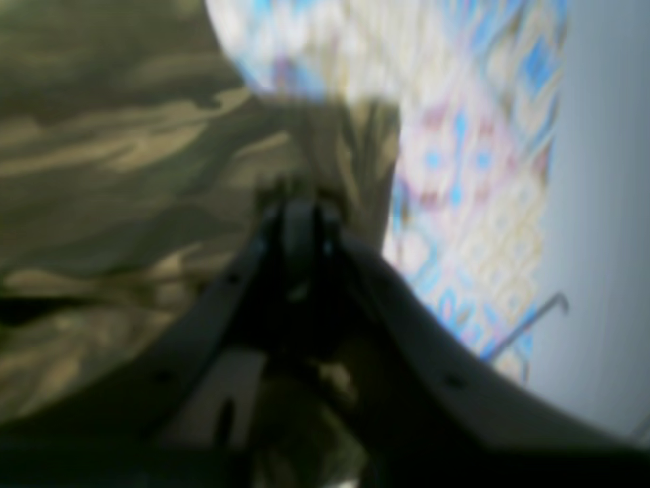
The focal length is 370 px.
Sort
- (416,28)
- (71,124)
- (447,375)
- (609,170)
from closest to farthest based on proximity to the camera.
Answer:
(447,375), (71,124), (416,28), (609,170)

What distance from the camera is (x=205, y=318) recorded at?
0.232 feet

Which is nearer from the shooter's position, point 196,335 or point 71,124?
point 196,335

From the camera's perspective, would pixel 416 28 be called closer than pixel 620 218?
Yes

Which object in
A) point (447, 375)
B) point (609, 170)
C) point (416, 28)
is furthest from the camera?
point (609, 170)

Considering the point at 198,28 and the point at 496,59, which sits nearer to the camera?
the point at 198,28

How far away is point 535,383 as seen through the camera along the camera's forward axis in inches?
12.87

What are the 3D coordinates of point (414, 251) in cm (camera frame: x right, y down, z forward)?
(6.0, 0.5, 25.4)

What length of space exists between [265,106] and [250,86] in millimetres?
13

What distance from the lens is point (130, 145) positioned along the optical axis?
0.163 m

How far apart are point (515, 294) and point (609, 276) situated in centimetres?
11.6

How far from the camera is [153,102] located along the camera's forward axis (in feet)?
0.544

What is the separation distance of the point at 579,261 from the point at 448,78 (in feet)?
0.655

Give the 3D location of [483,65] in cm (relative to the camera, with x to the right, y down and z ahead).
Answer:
(10.5, -12.0, 25.3)

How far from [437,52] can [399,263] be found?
13.6cm

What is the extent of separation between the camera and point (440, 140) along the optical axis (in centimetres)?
25.0

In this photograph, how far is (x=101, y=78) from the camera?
0.157 metres

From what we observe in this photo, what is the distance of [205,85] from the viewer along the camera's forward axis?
174 millimetres

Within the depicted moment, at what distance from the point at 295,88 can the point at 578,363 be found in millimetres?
347

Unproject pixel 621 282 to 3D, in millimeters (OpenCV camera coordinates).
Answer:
(272, 35, 354)

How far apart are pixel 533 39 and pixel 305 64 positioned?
17.3cm

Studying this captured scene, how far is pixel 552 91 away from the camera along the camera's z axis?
0.281m

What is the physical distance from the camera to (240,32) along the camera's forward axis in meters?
0.193
